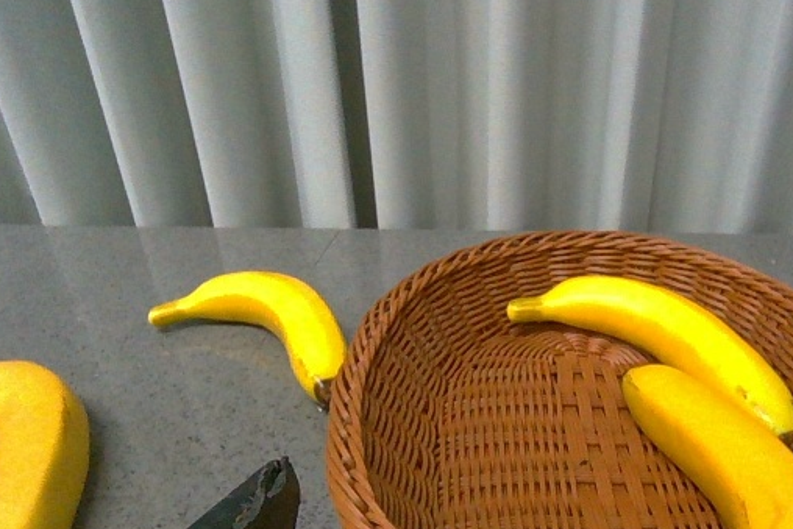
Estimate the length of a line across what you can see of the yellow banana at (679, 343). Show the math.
True size ≈ 15.9 cm
Edges: (552, 289), (789, 390)
Size in the image = sqrt((789 - 552)^2 + (390 - 289)^2) = 258 px
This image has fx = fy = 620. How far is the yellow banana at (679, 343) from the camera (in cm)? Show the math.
Distance from the camera = focal length * true size / size in the image = 620 * 15.9 / 258 = 38.2 cm
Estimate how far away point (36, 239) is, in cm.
61.1
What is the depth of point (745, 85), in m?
0.59
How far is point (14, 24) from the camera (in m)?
0.57
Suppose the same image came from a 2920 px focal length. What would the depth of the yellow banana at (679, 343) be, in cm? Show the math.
Distance from the camera = focal length * true size / size in the image = 2920 * 15.9 / 258 = 180.0 cm
